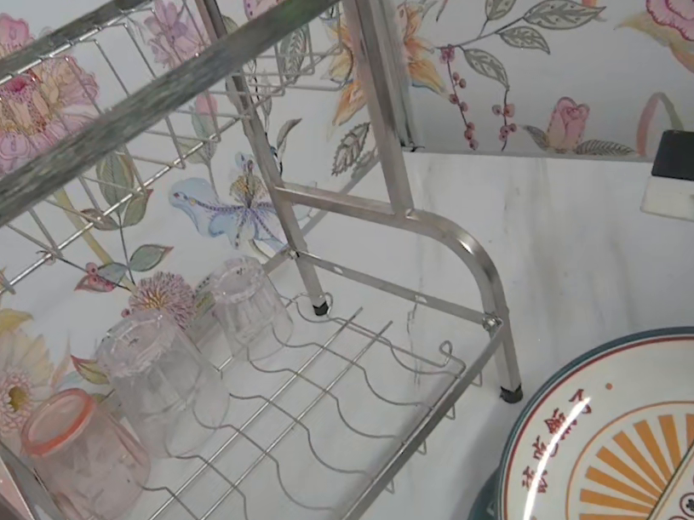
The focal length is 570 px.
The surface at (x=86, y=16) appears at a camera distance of 41.3 centimeters.
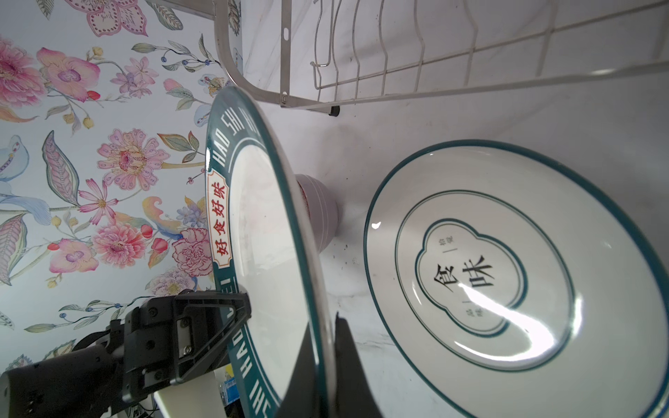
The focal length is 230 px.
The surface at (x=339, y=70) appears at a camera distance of 31.4 centimeters.
